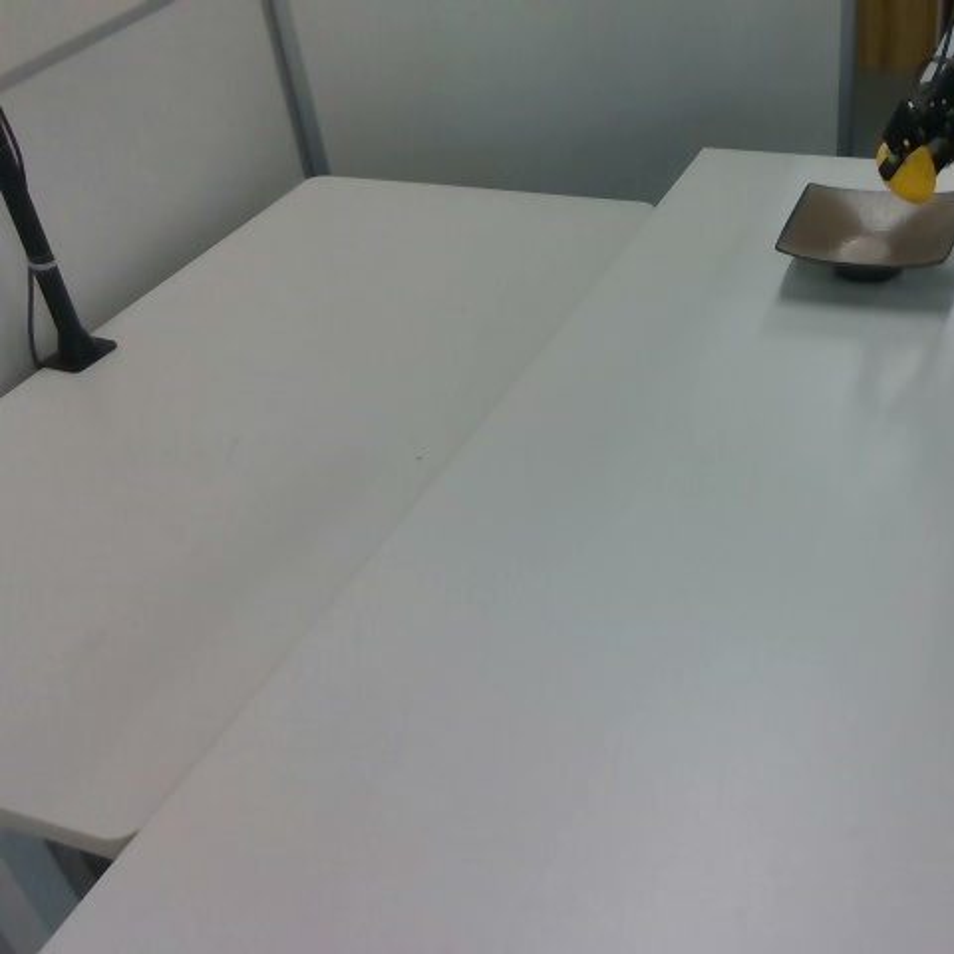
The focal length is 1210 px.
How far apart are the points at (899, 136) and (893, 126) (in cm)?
1.7
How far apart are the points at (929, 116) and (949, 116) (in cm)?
2.7
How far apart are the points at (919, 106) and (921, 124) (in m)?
0.035
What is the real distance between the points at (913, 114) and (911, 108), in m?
0.008
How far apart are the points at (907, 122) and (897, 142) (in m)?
0.029
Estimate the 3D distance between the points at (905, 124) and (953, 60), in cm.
8.5
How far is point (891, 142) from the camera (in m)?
1.431
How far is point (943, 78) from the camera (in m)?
1.389
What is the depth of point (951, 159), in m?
1.482
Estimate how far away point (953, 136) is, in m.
1.447
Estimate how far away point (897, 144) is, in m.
1.424
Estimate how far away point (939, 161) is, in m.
1.492
